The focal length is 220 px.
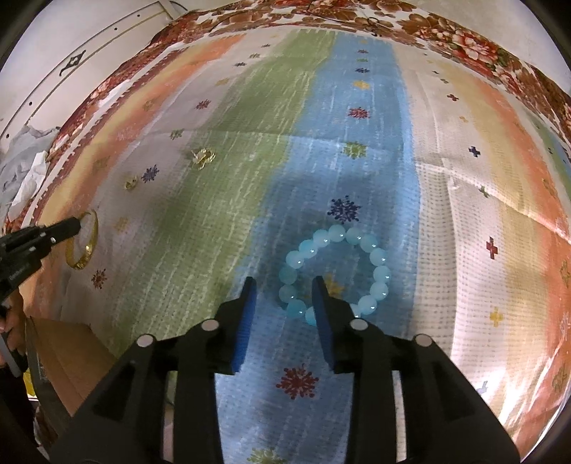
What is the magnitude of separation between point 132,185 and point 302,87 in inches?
8.90

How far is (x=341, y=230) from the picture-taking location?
14.5 centimetres

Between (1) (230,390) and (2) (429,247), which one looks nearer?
(1) (230,390)

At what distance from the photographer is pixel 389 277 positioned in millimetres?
127

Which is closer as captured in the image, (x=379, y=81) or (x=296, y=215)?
(x=296, y=215)

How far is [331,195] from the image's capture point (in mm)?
158

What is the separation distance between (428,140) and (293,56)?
258 mm

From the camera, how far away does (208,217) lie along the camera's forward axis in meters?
0.163

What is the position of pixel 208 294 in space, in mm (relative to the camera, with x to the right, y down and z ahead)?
(-52, 43, 138)

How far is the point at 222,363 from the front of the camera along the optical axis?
0.208 ft

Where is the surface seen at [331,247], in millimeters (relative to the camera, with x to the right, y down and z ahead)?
(30, 11, 142)

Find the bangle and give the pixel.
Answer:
(89, 239)

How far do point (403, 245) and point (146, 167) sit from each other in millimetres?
255

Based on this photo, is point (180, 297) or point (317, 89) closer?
point (180, 297)

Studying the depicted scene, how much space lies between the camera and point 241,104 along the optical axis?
0.222 meters

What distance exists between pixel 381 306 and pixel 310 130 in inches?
6.34

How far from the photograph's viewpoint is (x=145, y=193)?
0.183 m

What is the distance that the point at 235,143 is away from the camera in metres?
0.194
